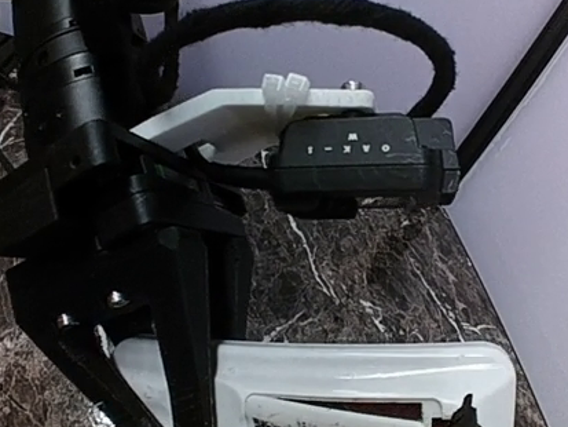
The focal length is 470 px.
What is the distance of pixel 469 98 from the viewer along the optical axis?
742 millimetres

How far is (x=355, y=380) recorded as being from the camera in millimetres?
125

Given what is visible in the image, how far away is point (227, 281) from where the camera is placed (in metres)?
0.167

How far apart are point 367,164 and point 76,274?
8.9cm

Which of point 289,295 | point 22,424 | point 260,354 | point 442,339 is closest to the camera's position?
point 260,354

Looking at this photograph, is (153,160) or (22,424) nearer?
(153,160)

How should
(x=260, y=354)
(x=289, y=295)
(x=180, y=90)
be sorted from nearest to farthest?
(x=260, y=354) < (x=289, y=295) < (x=180, y=90)

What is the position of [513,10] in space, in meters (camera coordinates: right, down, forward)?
(0.365, -0.323, 0.641)

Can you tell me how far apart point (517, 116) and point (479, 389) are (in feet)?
2.373

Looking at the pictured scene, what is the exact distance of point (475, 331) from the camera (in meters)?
0.559

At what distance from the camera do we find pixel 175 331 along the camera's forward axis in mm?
126

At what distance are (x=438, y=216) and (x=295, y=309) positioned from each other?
0.397m

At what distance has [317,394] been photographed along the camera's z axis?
125mm

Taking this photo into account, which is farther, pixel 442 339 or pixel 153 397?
pixel 442 339

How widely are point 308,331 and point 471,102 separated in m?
0.524

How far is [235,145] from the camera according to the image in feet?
0.493

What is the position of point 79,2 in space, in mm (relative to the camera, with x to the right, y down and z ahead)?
(-75, -76, 149)

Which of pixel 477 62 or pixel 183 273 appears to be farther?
pixel 477 62

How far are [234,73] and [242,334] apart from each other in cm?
55.1

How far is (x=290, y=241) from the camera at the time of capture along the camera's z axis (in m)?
0.529

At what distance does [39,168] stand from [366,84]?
0.644 m

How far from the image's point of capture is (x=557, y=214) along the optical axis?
1.956 feet

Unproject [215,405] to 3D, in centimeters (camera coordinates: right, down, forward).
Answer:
(-2.1, 5.8, 13.4)
